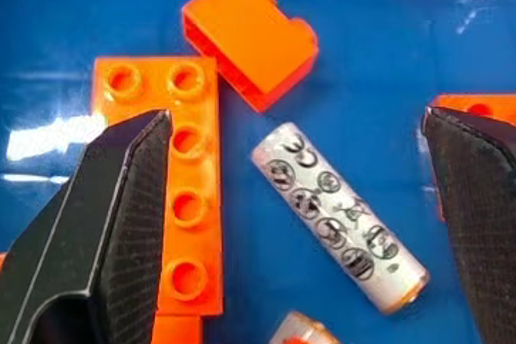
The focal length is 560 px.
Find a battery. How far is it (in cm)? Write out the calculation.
Pixel: (339, 216)
Edges: (268, 134), (411, 301)
Apparent size = √((411 - 268)² + (301 - 134)²) = 220 px
Real size ≈ 4.9 cm
Distance from the camera = focal length × real size / apparent size = 560 × 4.9 / 220 = 12.5 cm
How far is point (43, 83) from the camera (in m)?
0.150
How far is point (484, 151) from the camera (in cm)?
7.9
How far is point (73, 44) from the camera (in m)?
0.155
